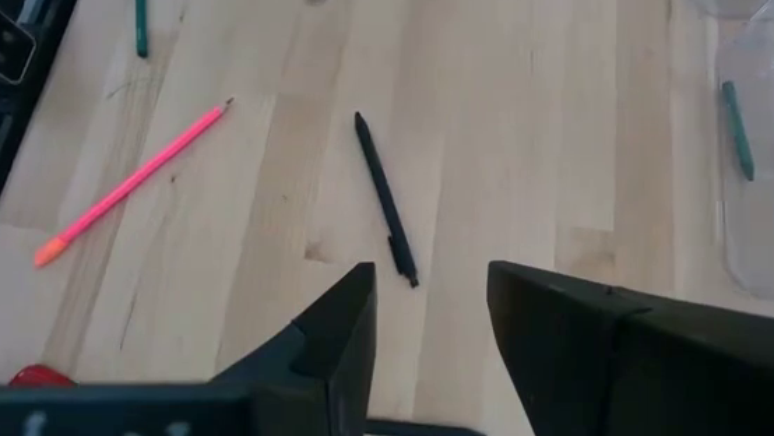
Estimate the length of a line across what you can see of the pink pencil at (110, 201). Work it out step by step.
Real size: about 18.1 cm
Edges: (36, 263), (228, 105)
Apparent size = sqrt((228 - 36)^2 + (263 - 105)^2) = 249 px
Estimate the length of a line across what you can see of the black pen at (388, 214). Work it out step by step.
Real size: about 14.4 cm
Edges: (355, 114), (412, 286)
Apparent size = sqrt((412 - 355)^2 + (286 - 114)^2) = 181 px
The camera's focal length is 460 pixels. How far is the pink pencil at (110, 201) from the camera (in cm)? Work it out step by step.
Depth = focal length * real size / apparent size = 460 * 18.1 / 249 = 33.4 cm
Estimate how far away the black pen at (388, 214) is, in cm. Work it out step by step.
Depth = focal length * real size / apparent size = 460 * 14.4 / 181 = 36.6 cm
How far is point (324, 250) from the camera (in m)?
0.341
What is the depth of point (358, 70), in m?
0.382
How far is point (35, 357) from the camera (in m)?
0.311
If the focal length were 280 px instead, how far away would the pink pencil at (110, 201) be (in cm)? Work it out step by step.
Depth = focal length * real size / apparent size = 280 * 18.1 / 249 = 20.4 cm
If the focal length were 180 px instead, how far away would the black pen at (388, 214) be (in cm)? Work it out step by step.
Depth = focal length * real size / apparent size = 180 * 14.4 / 181 = 14.3 cm
